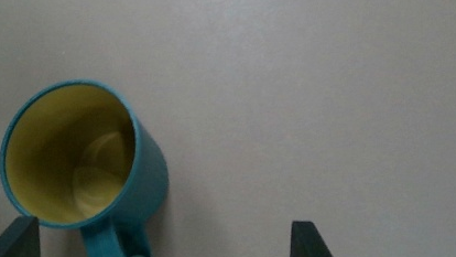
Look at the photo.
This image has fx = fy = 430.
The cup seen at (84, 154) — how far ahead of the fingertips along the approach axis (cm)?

16.7 cm

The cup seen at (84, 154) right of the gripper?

no

